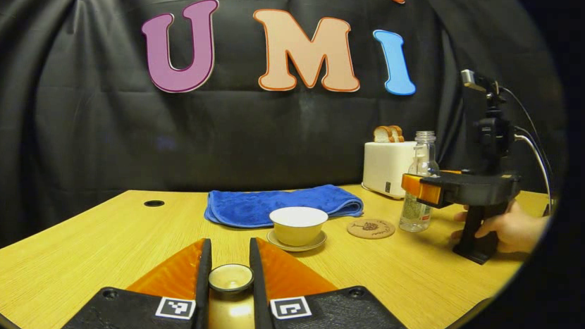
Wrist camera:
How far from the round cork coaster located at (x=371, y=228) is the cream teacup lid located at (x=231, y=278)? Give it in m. about 0.350 metres
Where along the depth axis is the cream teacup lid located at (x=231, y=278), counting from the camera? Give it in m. about 0.100 metres
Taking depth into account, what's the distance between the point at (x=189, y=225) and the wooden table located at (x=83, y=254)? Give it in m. about 0.222 metres
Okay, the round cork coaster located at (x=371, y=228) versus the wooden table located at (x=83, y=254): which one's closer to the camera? the wooden table
